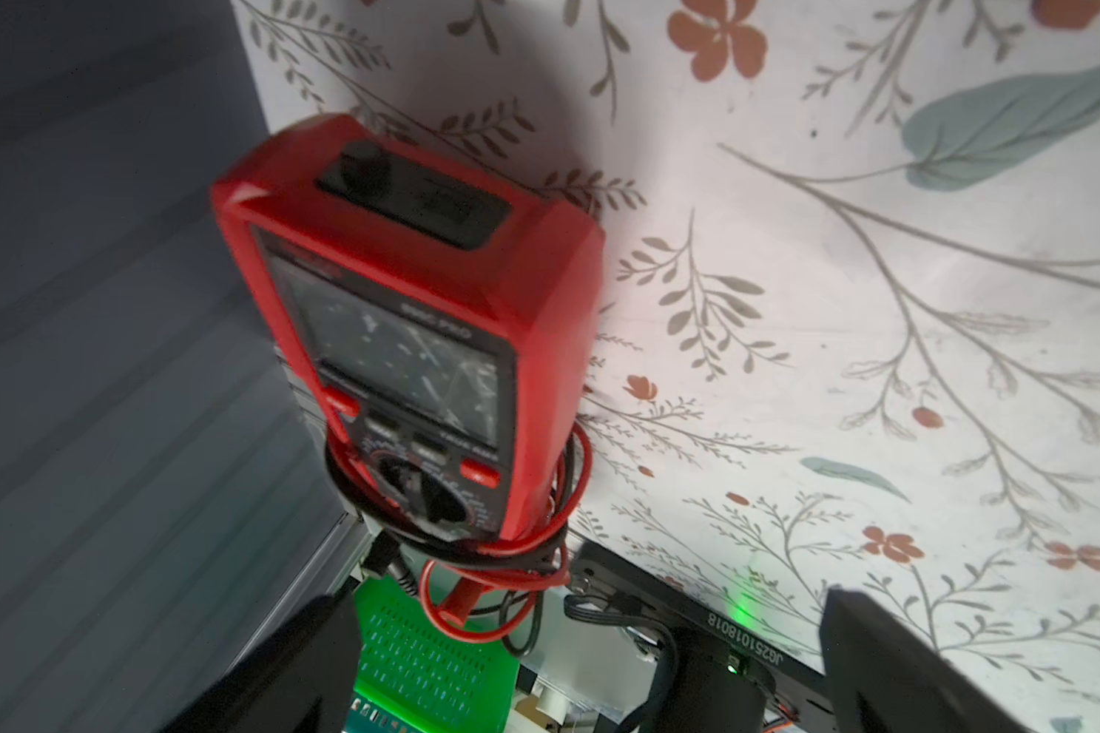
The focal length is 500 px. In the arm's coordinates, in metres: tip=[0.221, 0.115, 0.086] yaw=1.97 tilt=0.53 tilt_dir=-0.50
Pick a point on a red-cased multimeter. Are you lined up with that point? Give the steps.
Red-cased multimeter: at (422, 277)
Going straight down, the gripper lands at: (692, 339)
Error right in the image ≈ -0.044 m
Error up in the image ≈ 0.045 m
Image right, in the arm's axes = (cos(yaw), sin(yaw)) = (cos(1.97), sin(1.97)) = (-0.389, 0.921)
Image up, in the arm's axes = (-sin(yaw), cos(yaw)) = (-0.921, -0.389)
Move = error right × image right + error up × image up = -0.044 × (-0.389, 0.921) + 0.045 × (-0.921, -0.389) = (-0.024, -0.058) m
Goal = tip + move = (0.221, 0.115) + (-0.024, -0.058) = (0.197, 0.057) m
Distance to move = √((-0.024)² + (-0.058)²) = 0.063 m
Lined up (within 0.02 m)? 0.063 ≥ 0.02, so no
